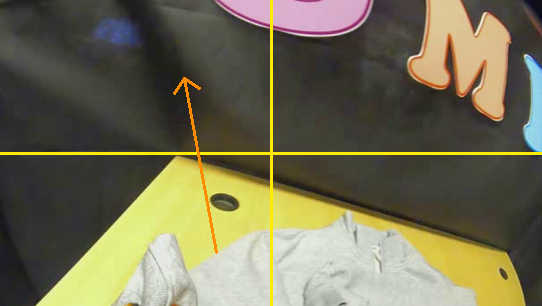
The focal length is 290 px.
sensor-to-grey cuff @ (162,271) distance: 13.4 centimetres
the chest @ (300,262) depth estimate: 35.7 centimetres
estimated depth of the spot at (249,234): 40.1 centimetres
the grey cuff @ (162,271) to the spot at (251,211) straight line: 34.8 centimetres
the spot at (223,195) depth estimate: 50.2 centimetres
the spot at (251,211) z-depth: 47.9 centimetres
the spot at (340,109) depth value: 51.5 centimetres
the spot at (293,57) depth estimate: 46.4 centimetres
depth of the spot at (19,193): 45.0 centimetres
